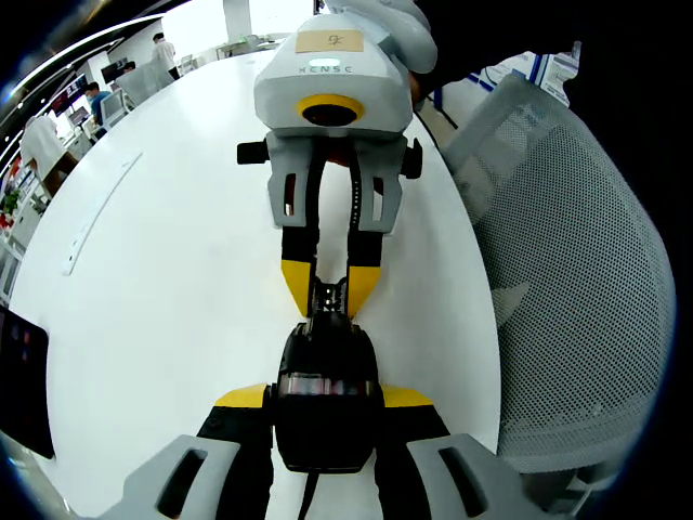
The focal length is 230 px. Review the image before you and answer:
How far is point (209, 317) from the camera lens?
0.176m

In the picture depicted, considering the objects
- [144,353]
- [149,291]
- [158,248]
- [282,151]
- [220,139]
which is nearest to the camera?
[282,151]

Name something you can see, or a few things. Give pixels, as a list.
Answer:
- grey mesh chair [564, 270]

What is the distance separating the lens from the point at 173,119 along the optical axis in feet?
1.271

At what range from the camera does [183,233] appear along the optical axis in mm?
215

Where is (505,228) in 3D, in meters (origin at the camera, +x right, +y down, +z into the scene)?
(0.204, -0.055, 0.215)

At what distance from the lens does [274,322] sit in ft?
0.583

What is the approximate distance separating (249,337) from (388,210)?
0.140 m

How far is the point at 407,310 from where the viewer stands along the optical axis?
186 mm

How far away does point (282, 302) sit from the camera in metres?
0.186

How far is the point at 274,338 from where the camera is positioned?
0.172 metres

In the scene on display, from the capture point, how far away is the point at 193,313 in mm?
177

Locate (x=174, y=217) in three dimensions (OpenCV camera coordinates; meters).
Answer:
(-0.194, -0.069, 0.226)

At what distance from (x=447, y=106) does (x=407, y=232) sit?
2485mm

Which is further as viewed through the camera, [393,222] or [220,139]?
[220,139]

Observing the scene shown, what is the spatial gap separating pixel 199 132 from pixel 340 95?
42.3 cm

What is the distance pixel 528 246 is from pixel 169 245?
0.395 m

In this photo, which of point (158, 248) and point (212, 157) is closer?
point (158, 248)
